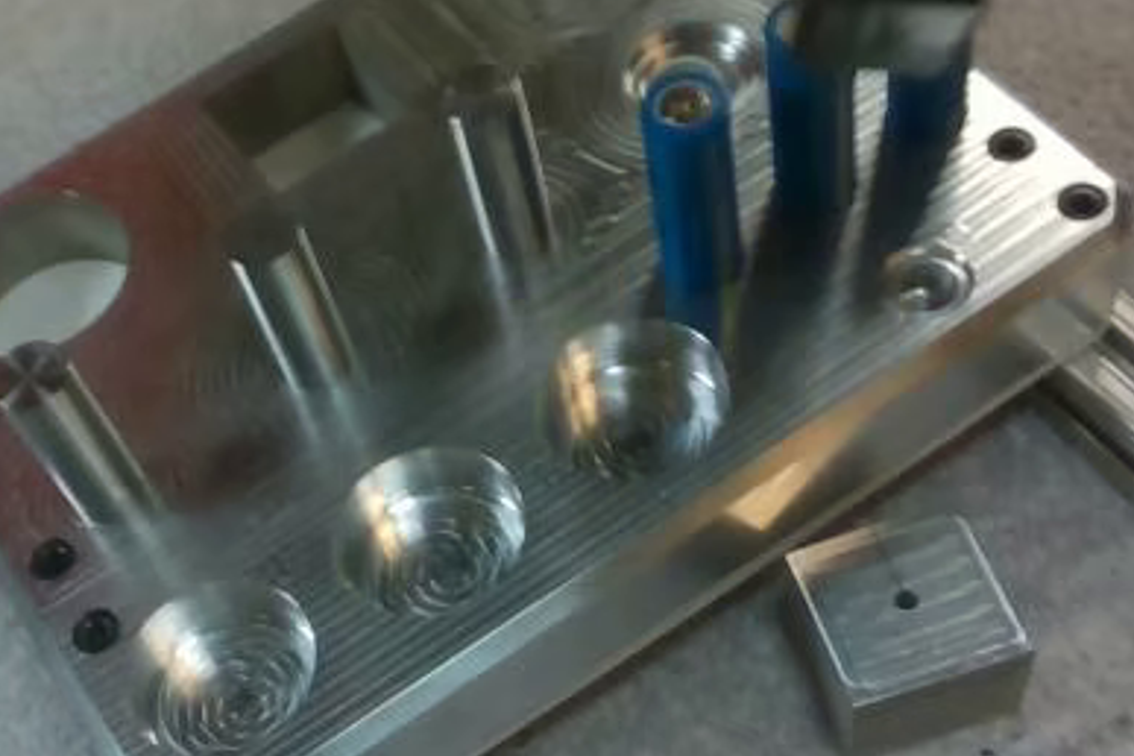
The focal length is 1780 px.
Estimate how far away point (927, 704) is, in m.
0.37
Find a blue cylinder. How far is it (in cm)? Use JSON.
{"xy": [813, 98], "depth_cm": 36.5}
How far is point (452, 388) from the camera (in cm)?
38.9
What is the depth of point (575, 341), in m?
0.39
